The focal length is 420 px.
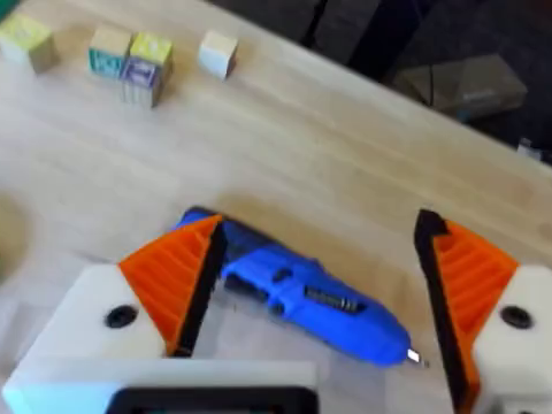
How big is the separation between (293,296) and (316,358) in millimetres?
65

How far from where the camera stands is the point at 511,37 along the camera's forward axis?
223.1cm

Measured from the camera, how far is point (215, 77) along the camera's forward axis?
44.1 centimetres

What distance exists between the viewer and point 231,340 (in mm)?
329

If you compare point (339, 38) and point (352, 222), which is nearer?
point (352, 222)

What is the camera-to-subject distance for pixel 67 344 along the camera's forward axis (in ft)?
0.363

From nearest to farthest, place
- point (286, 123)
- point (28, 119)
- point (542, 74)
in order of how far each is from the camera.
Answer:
point (28, 119) < point (286, 123) < point (542, 74)

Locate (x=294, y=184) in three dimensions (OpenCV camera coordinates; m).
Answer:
(0.019, -0.022, 0.406)

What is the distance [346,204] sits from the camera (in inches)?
16.19

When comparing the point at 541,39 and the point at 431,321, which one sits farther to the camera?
the point at 541,39

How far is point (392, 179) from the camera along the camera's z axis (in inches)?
17.29

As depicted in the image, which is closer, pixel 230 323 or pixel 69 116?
pixel 230 323

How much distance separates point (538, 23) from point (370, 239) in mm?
2725

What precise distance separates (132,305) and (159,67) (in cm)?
31.5

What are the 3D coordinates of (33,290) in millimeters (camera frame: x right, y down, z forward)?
(-169, 59, 312)

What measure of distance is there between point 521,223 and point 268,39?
35.8 centimetres

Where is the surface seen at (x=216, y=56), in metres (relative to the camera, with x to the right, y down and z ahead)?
(-0.058, -0.149, 0.422)

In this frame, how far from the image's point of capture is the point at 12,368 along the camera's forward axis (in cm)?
28.9

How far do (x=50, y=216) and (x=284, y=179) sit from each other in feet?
0.643

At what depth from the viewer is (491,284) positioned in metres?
0.128

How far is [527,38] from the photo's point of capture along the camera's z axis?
227.6 cm

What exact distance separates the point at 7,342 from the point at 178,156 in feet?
0.612

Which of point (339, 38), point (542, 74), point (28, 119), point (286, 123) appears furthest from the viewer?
point (542, 74)
